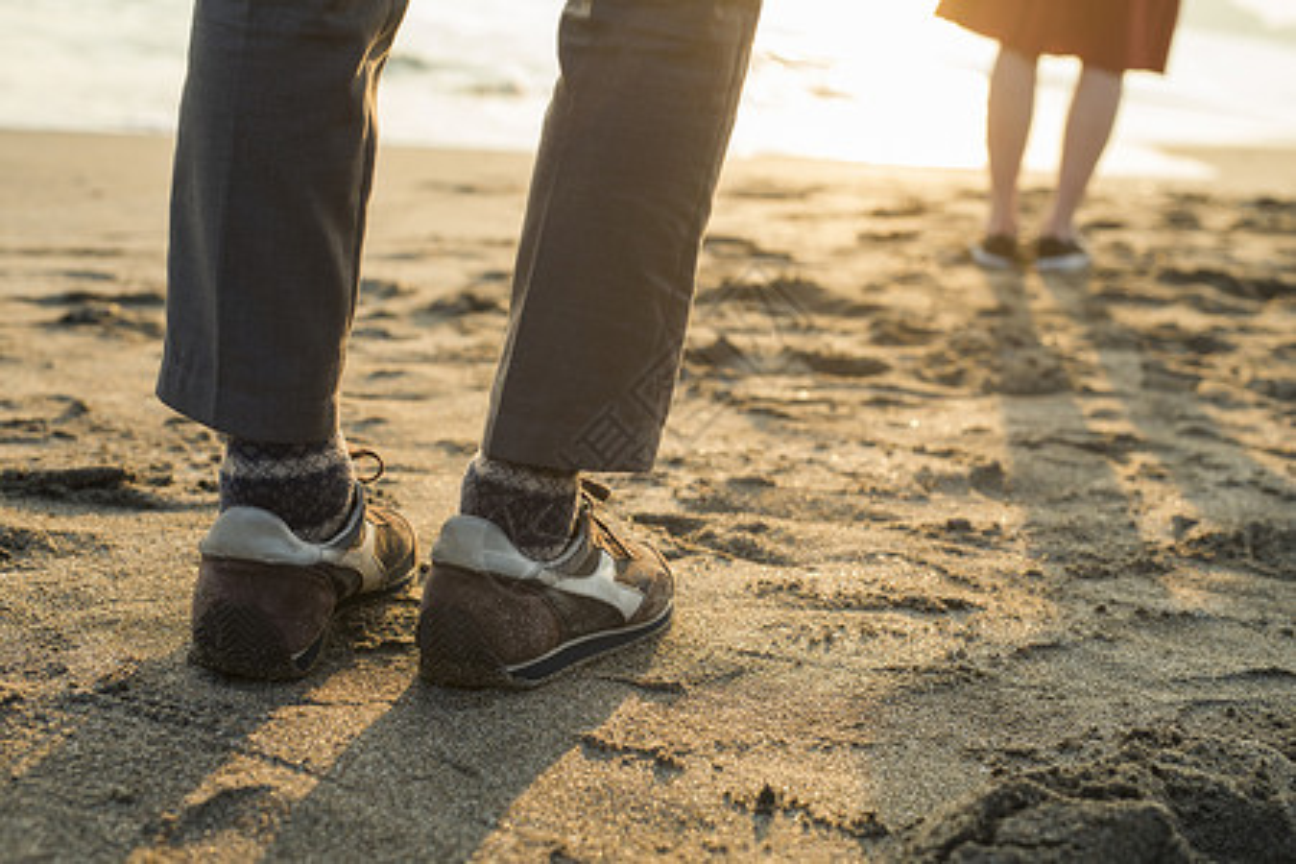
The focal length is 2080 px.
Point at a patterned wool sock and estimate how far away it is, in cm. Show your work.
Pixel: (292, 482)
Endpoints: (223, 465), (349, 496)
Size in pixels = √((349 - 223)² + (496 - 465)²) = 130 px
Physical size ≈ 10.1 cm
Distance from the camera = focal length × physical size / size in pixels = 2080 × 10.1 / 130 = 161.6 cm
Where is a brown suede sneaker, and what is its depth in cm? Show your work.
Pixel: (537, 603)
Endpoints: (419, 626), (669, 574)
Size in pixels = √((669 - 419)² + (626 - 574)²) = 255 px
Physical size ≈ 19.9 cm
Distance from the camera = focal length × physical size / size in pixels = 2080 × 19.9 / 255 = 162.3 cm
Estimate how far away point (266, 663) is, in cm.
159.0
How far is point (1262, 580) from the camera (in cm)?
196.6
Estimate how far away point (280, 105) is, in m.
1.482
